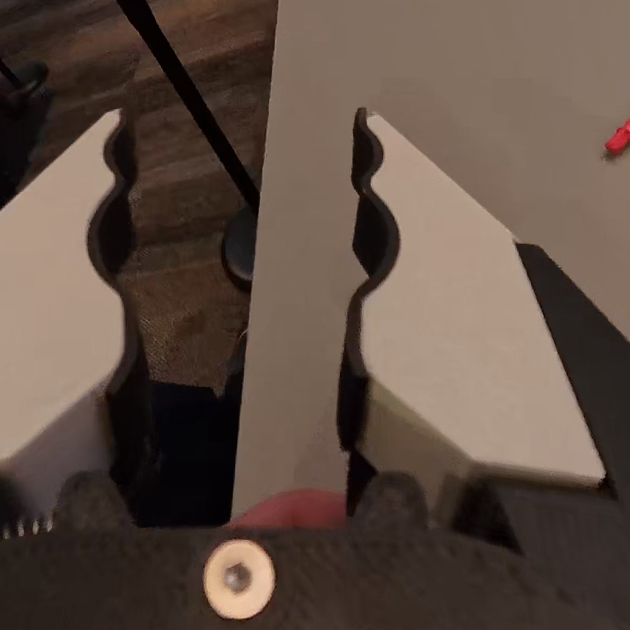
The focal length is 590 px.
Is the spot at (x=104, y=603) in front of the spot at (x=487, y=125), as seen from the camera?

yep

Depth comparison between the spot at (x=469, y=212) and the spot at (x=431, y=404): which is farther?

spot at (x=469, y=212)

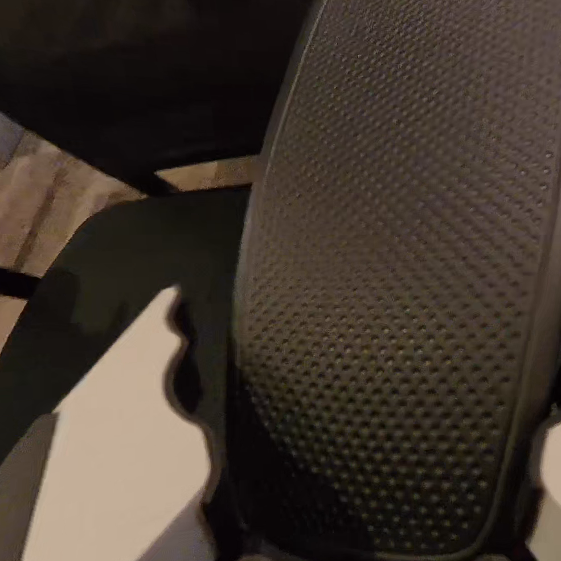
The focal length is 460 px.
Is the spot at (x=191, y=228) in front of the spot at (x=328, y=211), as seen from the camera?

nope

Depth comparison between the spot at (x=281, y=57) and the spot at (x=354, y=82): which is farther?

spot at (x=281, y=57)

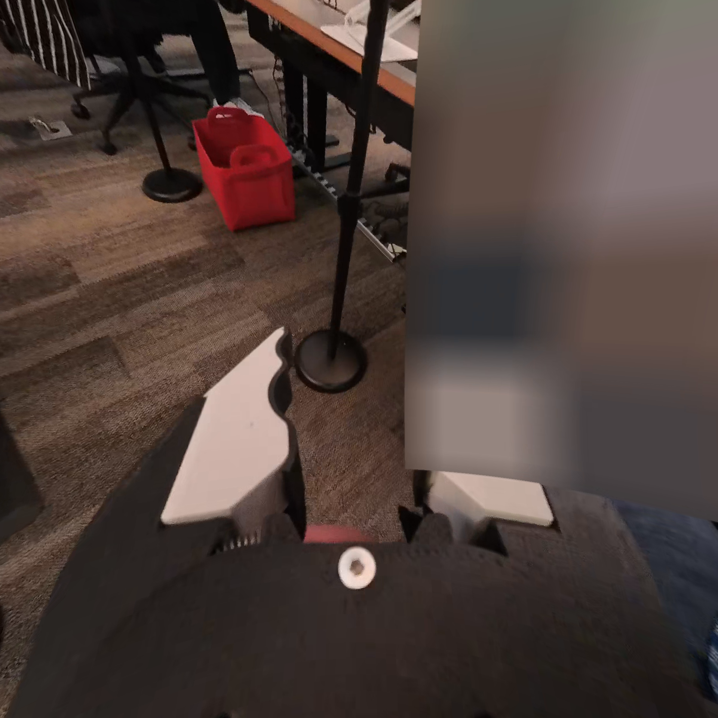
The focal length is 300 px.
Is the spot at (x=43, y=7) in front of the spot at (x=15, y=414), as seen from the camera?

nope

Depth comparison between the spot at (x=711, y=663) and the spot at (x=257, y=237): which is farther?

spot at (x=257, y=237)

